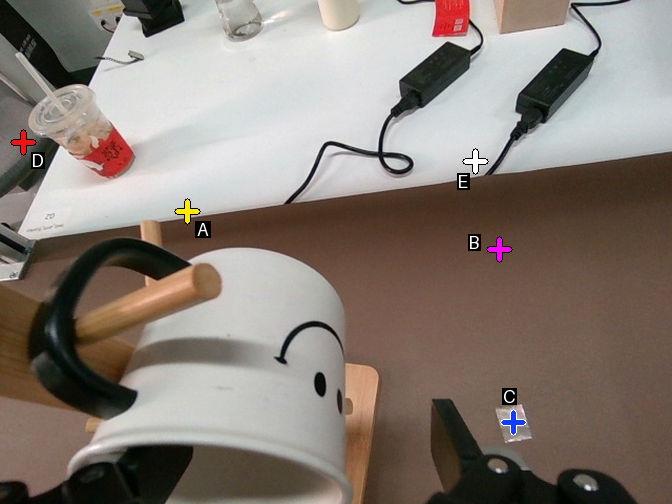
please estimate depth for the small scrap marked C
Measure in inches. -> 14.4 inches
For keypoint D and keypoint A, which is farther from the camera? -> keypoint D
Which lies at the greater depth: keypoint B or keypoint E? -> keypoint E
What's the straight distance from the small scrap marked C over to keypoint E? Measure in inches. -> 12.6 inches
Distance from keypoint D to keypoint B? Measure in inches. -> 60.9 inches
